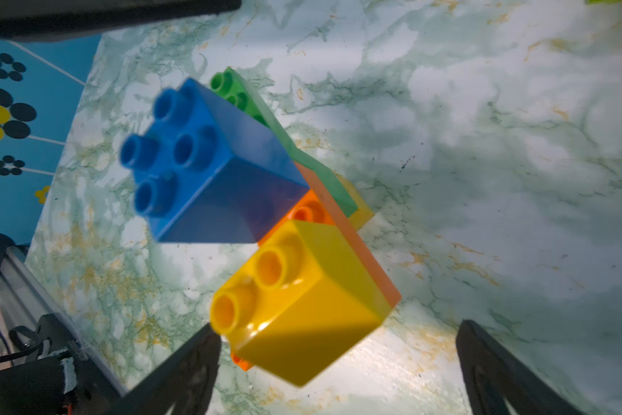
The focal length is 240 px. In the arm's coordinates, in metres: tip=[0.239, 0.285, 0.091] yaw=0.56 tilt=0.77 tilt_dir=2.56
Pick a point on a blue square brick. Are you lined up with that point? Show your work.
Blue square brick: pixel (212, 173)
Spot straight below the gripper: (334, 336)
Gap right in the picture ~ -0.007 m
Gap up in the picture ~ 0.046 m
Picture right, in the arm's axes = (cos(yaw), sin(yaw)) = (cos(0.56), sin(0.56)) = (0.847, 0.531)
Picture up, in the arm's axes = (-sin(yaw), cos(yaw)) = (-0.531, 0.847)
Move = gap right * picture right + gap up * picture up = -0.007 * (0.847, 0.531) + 0.046 * (-0.531, 0.847) = (-0.030, 0.035) m
New position = tip + move = (0.239, 0.285) + (-0.030, 0.035) = (0.209, 0.320) m
Distance to move = sqrt((-0.030)**2 + 0.035**2) = 0.046 m
Lined up (within 0.02 m)? 0.046 >= 0.02, so no
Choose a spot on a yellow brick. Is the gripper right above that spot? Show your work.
Yellow brick: pixel (303, 301)
Spot straight below the gripper: (334, 336)
Gap right in the picture ~ 0.010 m (measured parallel to the ground, though from here the point appears left of the landing spot)
Gap up in the picture ~ 0.018 m
Picture right, in the arm's axes = (cos(yaw), sin(yaw)) = (cos(0.56), sin(0.56)) = (0.847, 0.531)
Picture up, in the arm's axes = (-sin(yaw), cos(yaw)) = (-0.531, 0.847)
Move = gap right * picture right + gap up * picture up = 0.010 * (0.847, 0.531) + 0.018 * (-0.531, 0.847) = (-0.001, 0.021) m
New position = tip + move = (0.239, 0.285) + (-0.001, 0.021) = (0.238, 0.306) m
Distance to move = sqrt((-0.001)**2 + 0.021**2) = 0.021 m
Lined up (within 0.02 m)? 0.021 >= 0.02, so no
